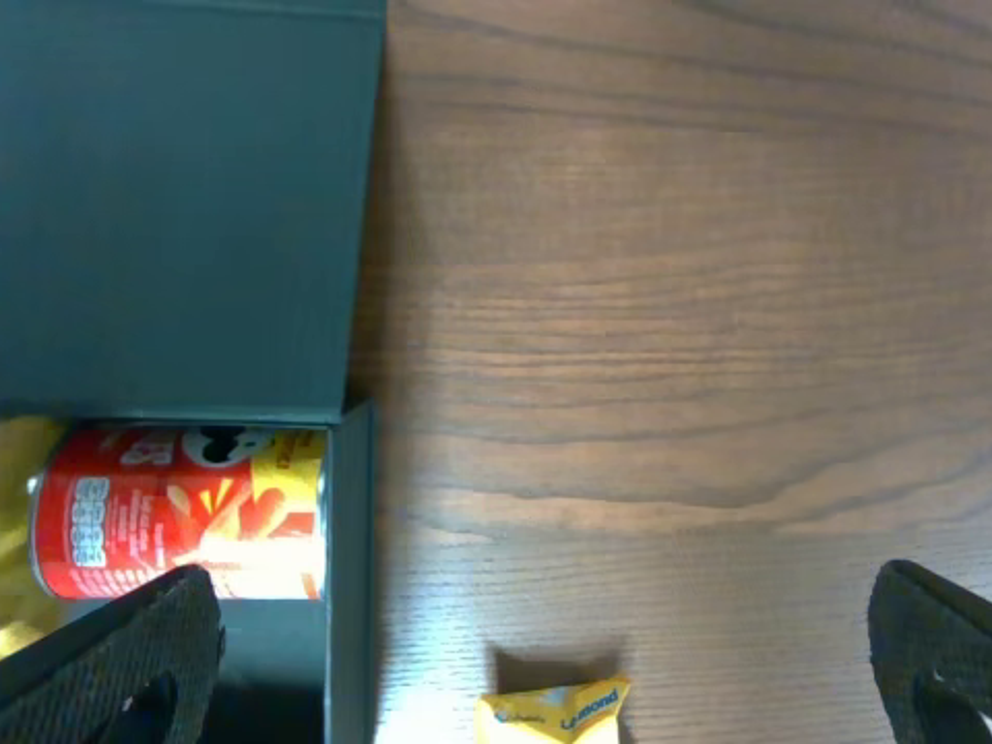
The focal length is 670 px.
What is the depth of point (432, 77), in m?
0.296
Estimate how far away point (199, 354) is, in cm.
22.7
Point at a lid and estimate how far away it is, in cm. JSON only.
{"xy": [122, 137], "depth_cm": 25.5}
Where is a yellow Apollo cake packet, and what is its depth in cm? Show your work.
Position in the image: (561, 714)
Opposite edges: (476, 709), (618, 709)
Size in pixels = 618 - 476 = 142 px
Actual size ≈ 6.4 cm
Depth = focal length · actual size / size in pixels = 670 · 6.4 / 142 = 30.2 cm
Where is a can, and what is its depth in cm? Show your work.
Position in the image: (160, 497)
Opposite edges: (32, 512), (321, 512)
Size in pixels = 321 - 32 = 289 px
Actual size ≈ 9.8 cm
Depth = focal length · actual size / size in pixels = 670 · 9.8 / 289 = 22.7 cm
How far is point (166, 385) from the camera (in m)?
0.222
